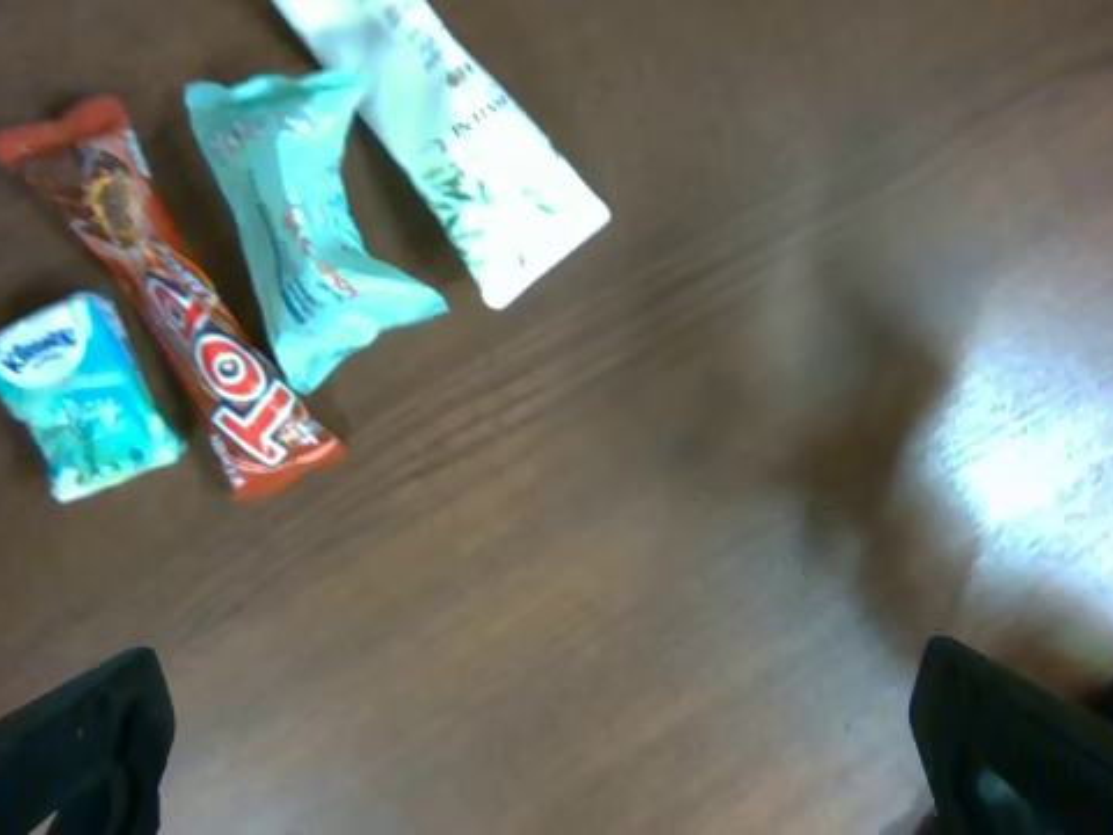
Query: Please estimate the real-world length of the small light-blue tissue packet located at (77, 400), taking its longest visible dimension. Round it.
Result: Around 7 centimetres.
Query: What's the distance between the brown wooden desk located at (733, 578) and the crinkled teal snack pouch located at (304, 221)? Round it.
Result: Around 26 centimetres.
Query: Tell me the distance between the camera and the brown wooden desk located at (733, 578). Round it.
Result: Around 38 centimetres.
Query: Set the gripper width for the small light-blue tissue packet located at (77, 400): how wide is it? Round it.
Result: Around 5 centimetres.
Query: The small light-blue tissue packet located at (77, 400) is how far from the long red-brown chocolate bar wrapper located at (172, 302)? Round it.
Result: Around 5 centimetres.
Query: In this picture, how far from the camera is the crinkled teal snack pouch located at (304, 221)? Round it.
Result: Around 28 centimetres.
